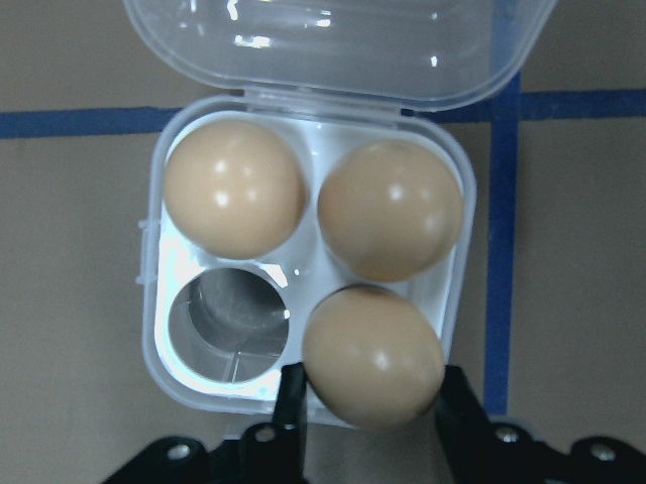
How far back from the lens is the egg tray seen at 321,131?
14.6 cm
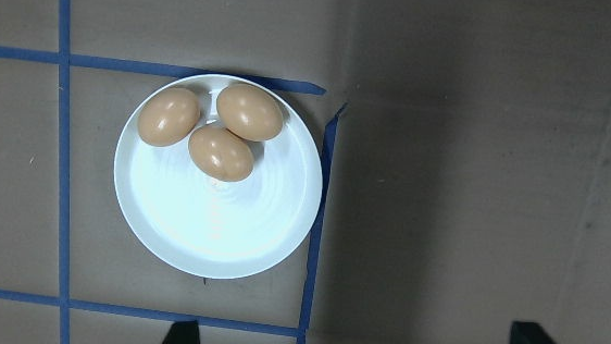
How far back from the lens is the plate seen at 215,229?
46.3 cm
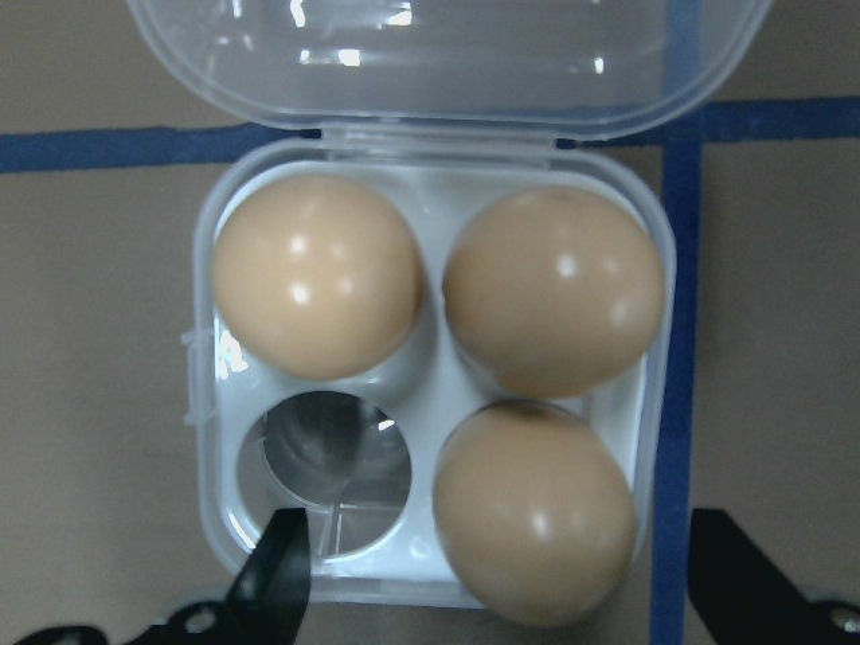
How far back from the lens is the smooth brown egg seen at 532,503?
11.9 cm
